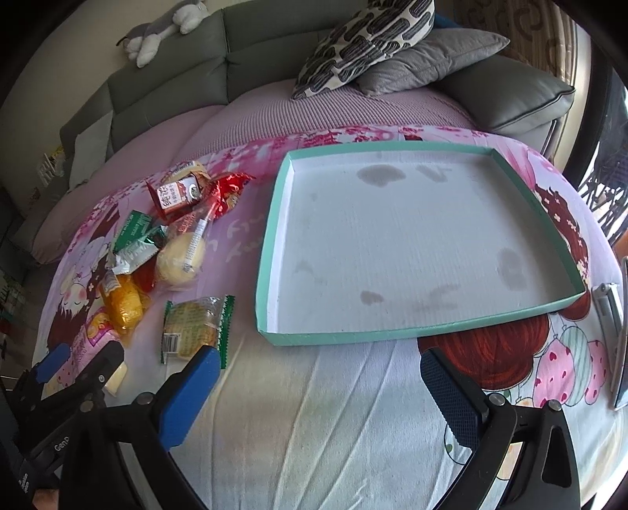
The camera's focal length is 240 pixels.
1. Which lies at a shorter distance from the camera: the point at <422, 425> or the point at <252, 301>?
point at <422, 425>
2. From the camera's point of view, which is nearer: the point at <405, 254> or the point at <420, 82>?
point at <405, 254>
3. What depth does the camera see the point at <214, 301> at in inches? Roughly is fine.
8
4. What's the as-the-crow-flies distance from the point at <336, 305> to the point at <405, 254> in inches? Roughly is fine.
3
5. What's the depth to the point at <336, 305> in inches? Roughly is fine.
7
